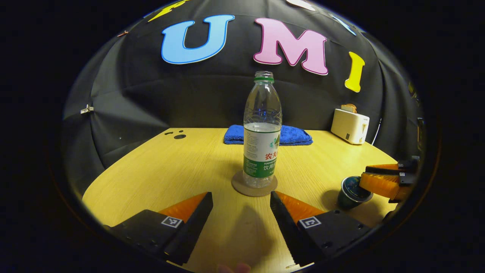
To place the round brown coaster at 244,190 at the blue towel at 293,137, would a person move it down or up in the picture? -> up
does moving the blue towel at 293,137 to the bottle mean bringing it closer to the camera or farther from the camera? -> closer
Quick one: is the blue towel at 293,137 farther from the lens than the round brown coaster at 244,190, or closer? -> farther
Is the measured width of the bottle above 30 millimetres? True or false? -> true
